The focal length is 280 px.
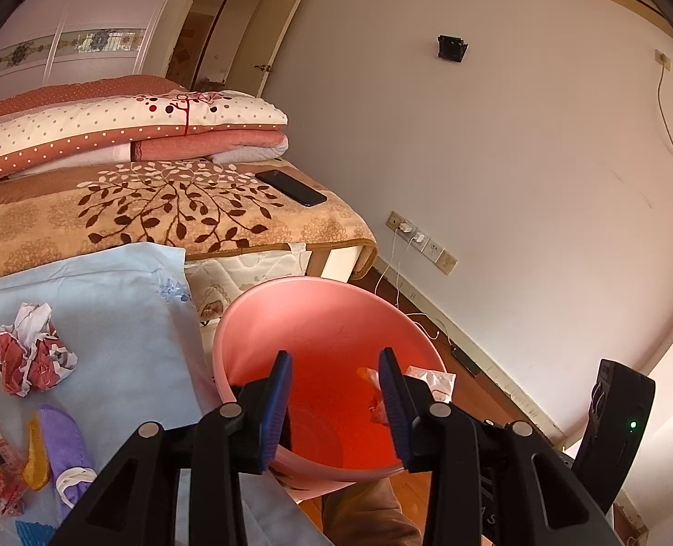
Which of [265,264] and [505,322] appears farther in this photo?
[505,322]

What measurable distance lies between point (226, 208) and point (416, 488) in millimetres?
797

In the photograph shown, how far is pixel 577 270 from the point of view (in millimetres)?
831

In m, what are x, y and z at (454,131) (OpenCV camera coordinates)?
(0.542, -0.660, 1.111)

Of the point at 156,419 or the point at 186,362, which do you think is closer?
the point at 156,419

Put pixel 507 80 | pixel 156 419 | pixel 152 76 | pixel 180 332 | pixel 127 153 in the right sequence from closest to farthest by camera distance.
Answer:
pixel 156 419 < pixel 180 332 < pixel 127 153 < pixel 507 80 < pixel 152 76

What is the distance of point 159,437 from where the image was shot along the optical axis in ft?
0.192

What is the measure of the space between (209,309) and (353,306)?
0.273 meters

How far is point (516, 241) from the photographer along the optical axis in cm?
100.7

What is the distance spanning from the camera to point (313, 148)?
1.777m

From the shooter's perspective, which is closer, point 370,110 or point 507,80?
point 507,80

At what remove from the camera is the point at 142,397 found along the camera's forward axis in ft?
0.548

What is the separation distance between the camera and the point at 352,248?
59.6cm

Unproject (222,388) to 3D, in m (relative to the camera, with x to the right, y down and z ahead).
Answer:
(-0.078, 0.078, 0.171)

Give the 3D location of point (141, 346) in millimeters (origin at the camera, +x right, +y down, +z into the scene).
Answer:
(-173, 63, 201)

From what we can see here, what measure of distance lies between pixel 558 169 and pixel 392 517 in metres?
1.254

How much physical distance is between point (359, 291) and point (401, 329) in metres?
0.067

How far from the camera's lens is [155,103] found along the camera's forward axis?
15.08 inches

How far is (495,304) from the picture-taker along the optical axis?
3.608ft

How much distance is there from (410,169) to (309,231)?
3.298 feet

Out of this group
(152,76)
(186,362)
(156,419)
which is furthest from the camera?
(152,76)

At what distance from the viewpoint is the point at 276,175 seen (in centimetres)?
58.5

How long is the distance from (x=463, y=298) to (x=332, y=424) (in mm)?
1037
